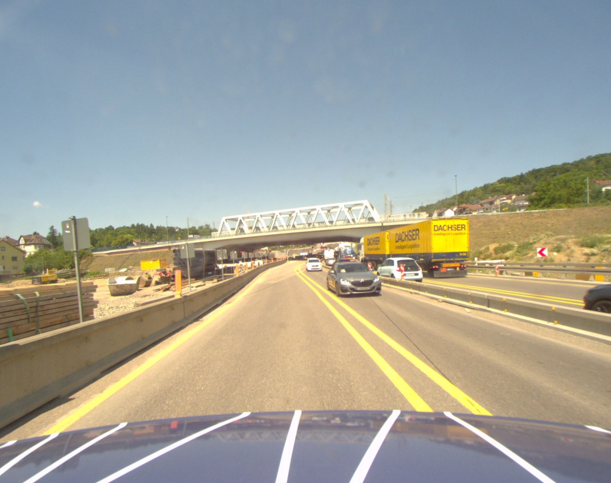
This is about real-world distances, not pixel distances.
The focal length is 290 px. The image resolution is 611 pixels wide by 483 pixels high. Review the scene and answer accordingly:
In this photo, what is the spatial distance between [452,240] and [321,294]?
1013 cm

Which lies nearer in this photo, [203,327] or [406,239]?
[203,327]

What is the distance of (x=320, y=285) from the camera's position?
18.5 metres

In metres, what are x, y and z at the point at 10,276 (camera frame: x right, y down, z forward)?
(-80.91, 9.52, 77.30)

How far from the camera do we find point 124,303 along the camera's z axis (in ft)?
54.2

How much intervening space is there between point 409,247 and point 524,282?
327 inches

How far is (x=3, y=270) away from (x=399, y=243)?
10318 cm

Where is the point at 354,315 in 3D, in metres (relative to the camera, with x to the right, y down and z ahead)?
(1.46, 2.22, 8.56)

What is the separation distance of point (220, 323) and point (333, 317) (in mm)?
3313

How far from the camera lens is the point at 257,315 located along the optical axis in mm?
9460

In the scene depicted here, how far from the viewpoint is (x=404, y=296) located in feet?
39.1

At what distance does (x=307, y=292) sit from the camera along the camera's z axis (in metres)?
15.0

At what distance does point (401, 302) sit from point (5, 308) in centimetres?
1101

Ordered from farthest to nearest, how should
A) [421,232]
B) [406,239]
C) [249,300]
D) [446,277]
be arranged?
[406,239] → [421,232] → [446,277] → [249,300]

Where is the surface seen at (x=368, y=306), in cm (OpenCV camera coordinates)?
(218, 226, 997)

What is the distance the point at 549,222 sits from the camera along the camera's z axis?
4720 centimetres

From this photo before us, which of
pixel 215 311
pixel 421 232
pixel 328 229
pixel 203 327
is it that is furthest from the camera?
pixel 328 229

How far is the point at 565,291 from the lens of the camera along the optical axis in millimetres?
11912

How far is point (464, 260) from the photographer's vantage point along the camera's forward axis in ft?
61.9

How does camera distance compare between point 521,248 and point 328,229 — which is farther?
point 328,229

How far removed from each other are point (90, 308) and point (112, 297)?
14.4 m

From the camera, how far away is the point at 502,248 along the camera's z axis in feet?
115

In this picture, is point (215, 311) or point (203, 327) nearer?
point (203, 327)
